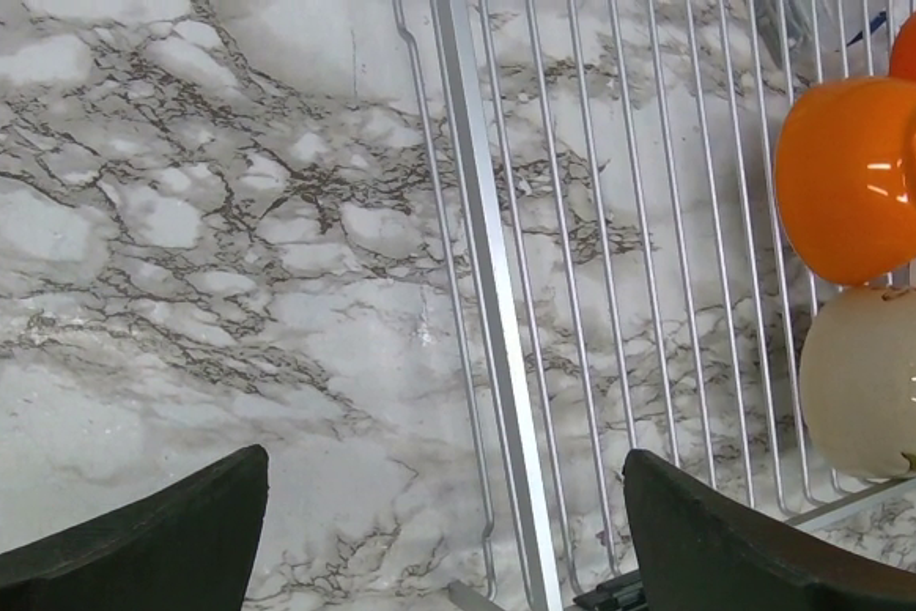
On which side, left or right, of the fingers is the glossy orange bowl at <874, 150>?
right
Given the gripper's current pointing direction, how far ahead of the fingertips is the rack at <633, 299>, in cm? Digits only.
18.5
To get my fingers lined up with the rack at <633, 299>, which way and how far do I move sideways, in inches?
3.9 right
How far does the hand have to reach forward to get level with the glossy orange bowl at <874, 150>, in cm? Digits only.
20.6
